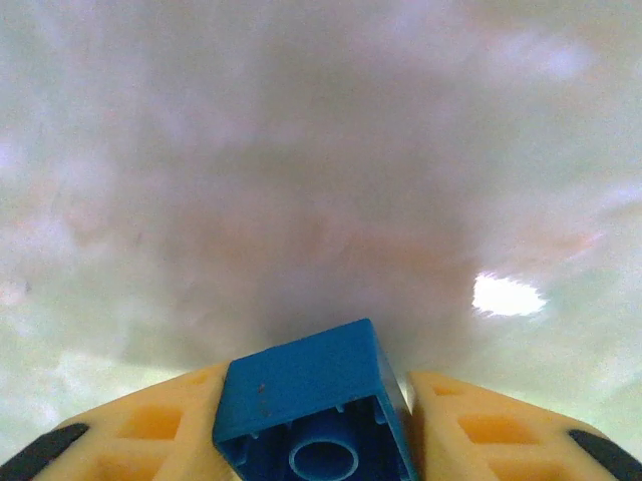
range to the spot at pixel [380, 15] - 2.6 in
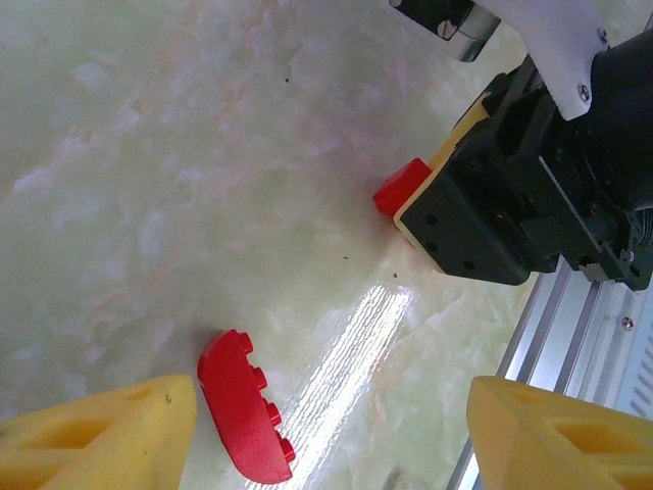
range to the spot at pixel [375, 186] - 9.5 in
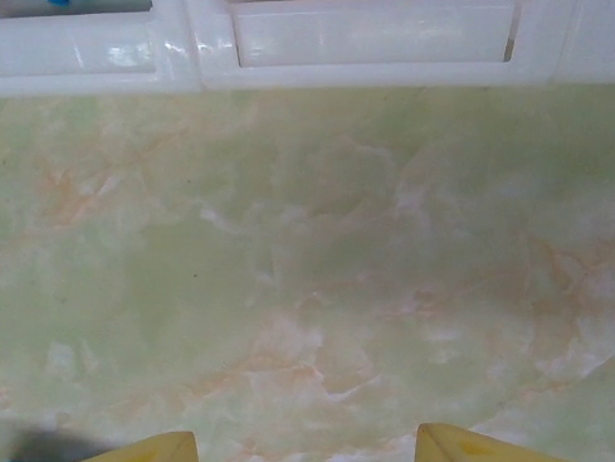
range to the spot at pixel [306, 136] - 8.0 in
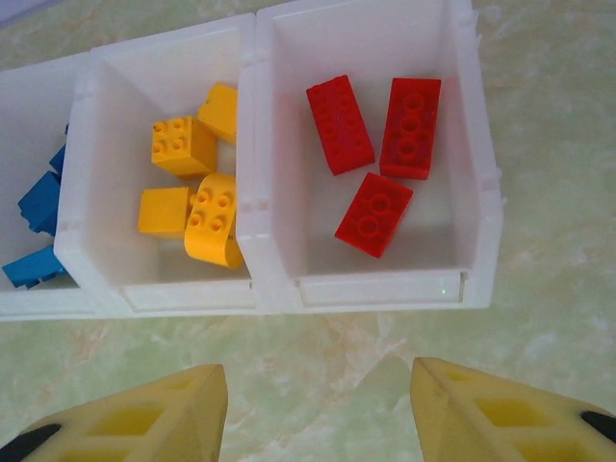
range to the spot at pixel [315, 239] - 10.6 in
